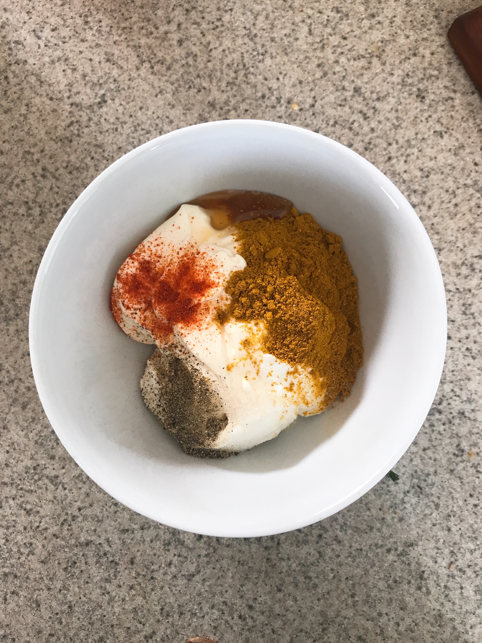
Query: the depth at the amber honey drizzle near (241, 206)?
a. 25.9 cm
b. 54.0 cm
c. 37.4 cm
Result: a
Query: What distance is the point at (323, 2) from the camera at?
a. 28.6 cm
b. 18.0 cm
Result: a
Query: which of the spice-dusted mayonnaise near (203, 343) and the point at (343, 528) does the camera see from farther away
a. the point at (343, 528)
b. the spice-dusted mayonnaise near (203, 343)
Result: a
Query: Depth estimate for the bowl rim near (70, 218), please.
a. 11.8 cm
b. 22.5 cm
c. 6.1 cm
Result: b
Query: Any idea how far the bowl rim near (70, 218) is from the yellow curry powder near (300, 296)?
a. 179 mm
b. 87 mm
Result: b
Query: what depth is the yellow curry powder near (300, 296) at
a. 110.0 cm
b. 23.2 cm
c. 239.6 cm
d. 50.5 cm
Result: b
